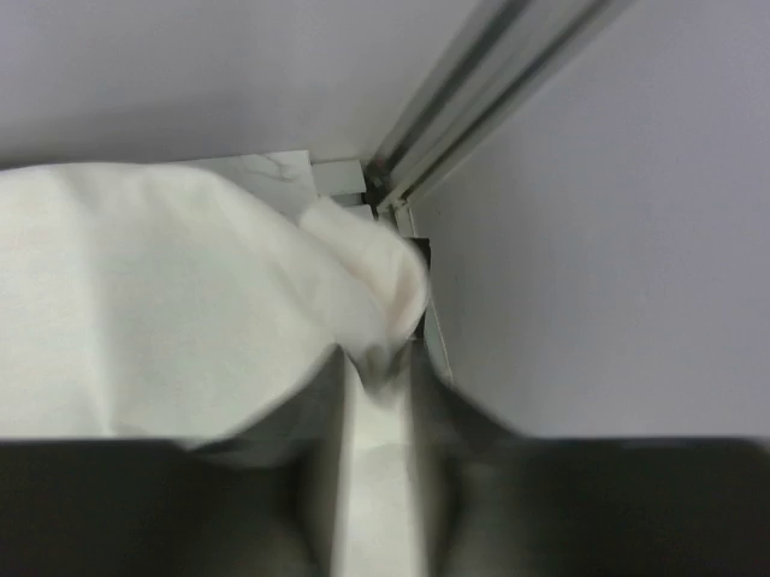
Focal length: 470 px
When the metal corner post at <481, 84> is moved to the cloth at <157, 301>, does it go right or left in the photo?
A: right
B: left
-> B: left
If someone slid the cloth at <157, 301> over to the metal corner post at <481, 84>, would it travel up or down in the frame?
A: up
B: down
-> A: up
